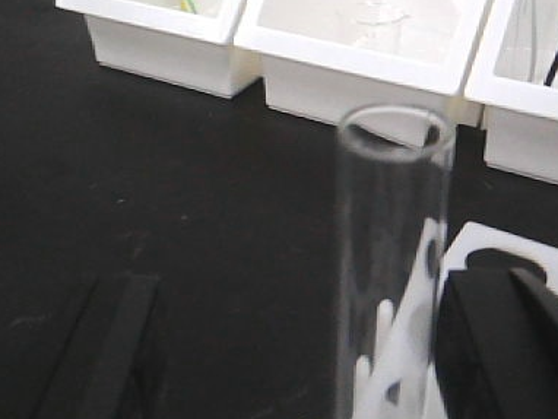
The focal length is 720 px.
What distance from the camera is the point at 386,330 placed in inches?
4.84

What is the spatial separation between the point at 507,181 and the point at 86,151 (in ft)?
0.86

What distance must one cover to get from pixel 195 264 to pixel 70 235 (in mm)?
73

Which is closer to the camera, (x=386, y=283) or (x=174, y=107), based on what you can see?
(x=386, y=283)

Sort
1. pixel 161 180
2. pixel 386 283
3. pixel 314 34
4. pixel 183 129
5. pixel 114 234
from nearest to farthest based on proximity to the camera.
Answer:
pixel 386 283 < pixel 114 234 < pixel 161 180 < pixel 183 129 < pixel 314 34

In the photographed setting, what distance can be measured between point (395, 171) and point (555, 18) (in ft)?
1.58

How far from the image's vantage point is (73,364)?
0.302 feet

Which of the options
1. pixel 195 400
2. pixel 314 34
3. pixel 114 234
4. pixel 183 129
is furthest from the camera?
pixel 314 34

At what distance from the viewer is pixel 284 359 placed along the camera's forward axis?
318 mm

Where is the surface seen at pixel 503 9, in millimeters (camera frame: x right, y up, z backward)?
(130, 116, -407)

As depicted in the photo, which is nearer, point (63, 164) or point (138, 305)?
point (138, 305)

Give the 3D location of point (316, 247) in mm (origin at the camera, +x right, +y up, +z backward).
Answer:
(20, -20, -382)

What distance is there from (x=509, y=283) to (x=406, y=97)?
1.112ft

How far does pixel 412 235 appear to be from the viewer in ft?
0.35

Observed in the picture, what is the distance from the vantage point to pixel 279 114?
0.51 meters

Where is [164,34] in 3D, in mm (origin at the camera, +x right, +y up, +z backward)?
(-83, 127, -517)

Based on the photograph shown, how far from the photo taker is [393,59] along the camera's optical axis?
1.401 feet

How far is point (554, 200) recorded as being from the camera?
1.371 feet

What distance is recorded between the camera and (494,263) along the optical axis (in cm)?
23.0

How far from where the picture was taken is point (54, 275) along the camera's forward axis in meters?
0.37

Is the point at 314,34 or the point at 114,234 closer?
the point at 114,234

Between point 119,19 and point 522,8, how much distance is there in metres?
0.28

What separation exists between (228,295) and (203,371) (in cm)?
4.7
